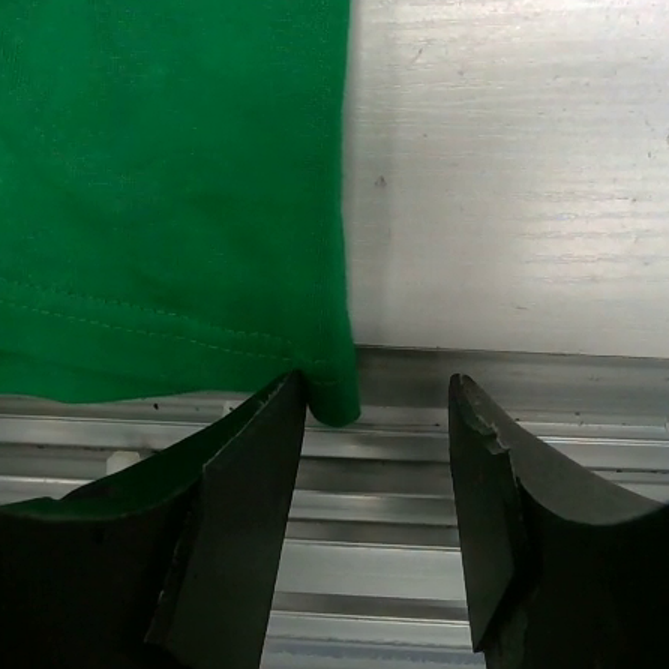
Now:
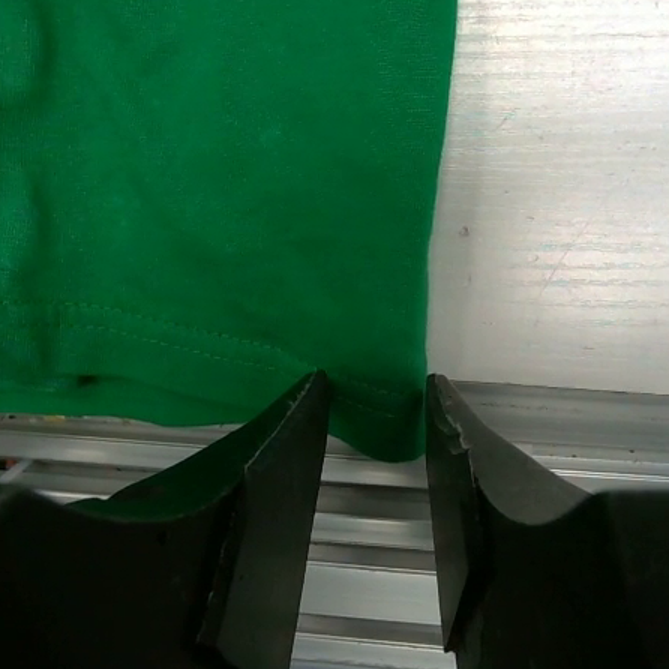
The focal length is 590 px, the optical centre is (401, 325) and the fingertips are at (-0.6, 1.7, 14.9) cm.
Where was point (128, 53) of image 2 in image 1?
out of view
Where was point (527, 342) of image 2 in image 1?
[455, 303]
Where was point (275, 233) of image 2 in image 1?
[167, 188]
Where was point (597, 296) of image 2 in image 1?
[530, 250]
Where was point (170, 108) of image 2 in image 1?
[34, 45]
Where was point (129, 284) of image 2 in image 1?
[15, 249]
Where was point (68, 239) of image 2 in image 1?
out of view
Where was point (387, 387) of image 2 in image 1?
[310, 352]
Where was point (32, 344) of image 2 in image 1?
out of view
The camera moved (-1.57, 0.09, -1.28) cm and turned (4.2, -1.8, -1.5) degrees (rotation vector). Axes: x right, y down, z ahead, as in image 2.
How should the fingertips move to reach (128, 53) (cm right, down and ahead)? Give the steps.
Same point in image 1: out of view, so can't triangulate
Depth by eye: about 13.7 cm
Right of the camera = (x - centre x) * depth / focal length = (128 - 401) * 13.7 / 590 = -6.3 cm
Down from the camera = (y - centre y) * depth / focal length = (53 - 325) * 13.7 / 590 = -6.3 cm
From the fingertips = (right, down, depth) - fingertips = (-6.3, -6.3, 13.7) - (-0.6, 1.7, 14.9) = (-5.7, -8.0, -1.2) cm
Between the fingers? no
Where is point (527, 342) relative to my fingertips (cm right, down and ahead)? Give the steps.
Same point in image 1: (455, 303)
Lens distortion: small
Without the rotation = (455, 303) rotated by (-4.2, 1.8, 1.5) degrees = (474, 348)
Shift in x = 474 - 527 = -53 px
Pixels from centre = 474 - 401 = 73 px
Depth = (focal length * move right - pixels from centre * move ahead) / shift = (590 * (-1.57) - 73 * (-1.28)) / (-53) = (-926.3 - (-93.44)) / (-53) = -832.86 / (-53) = 15.7 cm
Right of the camera = (x - centre x) * depth / focal length = (527 - 401) * 15.7 / 590 = 3.4 cm
Down from the camera = (y - centre y) * depth / focal length = (342 - 325) * 15.7 / 590 = 0.5 cm
From the fingertips = (right, down, depth) - fingertips = (3.4, 0.5, 15.7) - (-0.6, 1.7, 14.9) = (4.0, -1.2, 0.8) cm
Between the fingers? maybe
